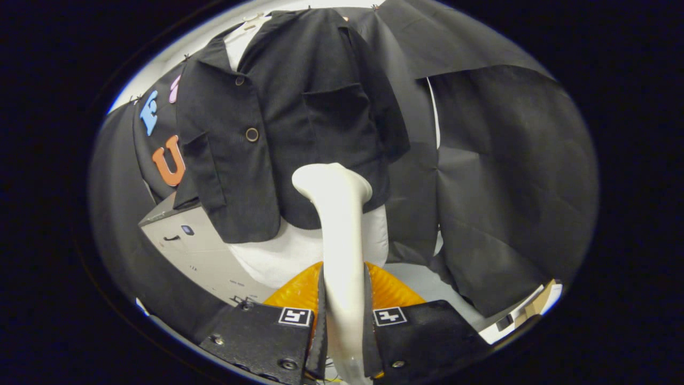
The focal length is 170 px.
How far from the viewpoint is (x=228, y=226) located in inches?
10.42

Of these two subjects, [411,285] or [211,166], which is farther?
[411,285]

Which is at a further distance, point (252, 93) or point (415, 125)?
point (415, 125)

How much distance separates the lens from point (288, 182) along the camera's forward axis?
9.93 inches

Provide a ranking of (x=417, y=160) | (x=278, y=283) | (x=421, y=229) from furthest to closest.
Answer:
1. (x=421, y=229)
2. (x=417, y=160)
3. (x=278, y=283)

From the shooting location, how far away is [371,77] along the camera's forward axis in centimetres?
23.8

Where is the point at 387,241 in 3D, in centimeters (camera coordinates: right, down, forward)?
(8.1, 10.7, 32.4)

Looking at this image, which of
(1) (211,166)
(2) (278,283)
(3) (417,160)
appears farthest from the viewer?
(3) (417,160)

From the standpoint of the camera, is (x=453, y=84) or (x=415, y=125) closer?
(x=453, y=84)

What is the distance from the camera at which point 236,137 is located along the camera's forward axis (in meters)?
0.217

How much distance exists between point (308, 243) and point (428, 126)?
72.0cm

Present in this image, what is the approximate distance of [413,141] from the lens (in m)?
0.718

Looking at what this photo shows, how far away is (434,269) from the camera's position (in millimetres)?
1083

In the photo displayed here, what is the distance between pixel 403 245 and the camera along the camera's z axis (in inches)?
42.95

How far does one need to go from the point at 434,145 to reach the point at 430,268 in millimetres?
1059

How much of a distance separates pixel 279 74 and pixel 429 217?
38.53 inches

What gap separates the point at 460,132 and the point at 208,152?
0.814 m

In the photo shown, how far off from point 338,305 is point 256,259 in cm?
28.9

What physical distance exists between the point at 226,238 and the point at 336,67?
0.408 meters

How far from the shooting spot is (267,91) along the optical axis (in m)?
0.200

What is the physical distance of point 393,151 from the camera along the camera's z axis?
0.351 metres

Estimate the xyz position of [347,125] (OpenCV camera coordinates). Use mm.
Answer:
(0, -117, 234)

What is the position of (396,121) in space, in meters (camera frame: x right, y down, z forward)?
(0.105, -0.179, 0.321)
